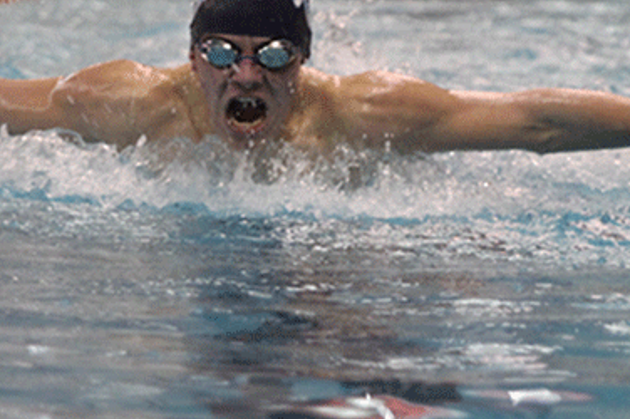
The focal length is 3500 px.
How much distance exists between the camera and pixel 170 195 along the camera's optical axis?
6.93 m

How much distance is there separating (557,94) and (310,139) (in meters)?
0.62

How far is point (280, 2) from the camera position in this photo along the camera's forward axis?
668 cm

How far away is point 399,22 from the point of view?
43.2 feet

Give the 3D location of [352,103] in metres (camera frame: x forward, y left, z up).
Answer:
(6.94, -0.07, 0.21)

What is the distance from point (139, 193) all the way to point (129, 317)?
1656 mm

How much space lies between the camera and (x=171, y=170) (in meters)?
7.06

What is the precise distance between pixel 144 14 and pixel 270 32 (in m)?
6.78

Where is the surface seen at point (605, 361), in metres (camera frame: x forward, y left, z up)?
(4.96, -0.41, -0.21)

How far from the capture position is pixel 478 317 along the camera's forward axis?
17.7ft

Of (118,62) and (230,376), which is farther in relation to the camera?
(118,62)

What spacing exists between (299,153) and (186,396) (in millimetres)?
2375

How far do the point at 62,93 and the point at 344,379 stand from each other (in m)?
2.37

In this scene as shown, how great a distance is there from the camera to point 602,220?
678 centimetres

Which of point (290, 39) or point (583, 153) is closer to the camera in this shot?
point (290, 39)

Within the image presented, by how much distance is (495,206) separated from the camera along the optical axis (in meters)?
6.96

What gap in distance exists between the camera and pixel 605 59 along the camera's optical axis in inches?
452

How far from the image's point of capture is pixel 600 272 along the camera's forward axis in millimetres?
5994

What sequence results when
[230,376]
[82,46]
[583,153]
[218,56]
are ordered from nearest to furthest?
[230,376]
[218,56]
[583,153]
[82,46]

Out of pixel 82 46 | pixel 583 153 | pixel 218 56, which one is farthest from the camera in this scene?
pixel 82 46

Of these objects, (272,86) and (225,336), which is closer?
(225,336)

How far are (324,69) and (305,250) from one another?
13.9ft

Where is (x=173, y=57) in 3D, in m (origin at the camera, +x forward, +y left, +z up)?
(11.53, 0.47, 0.50)
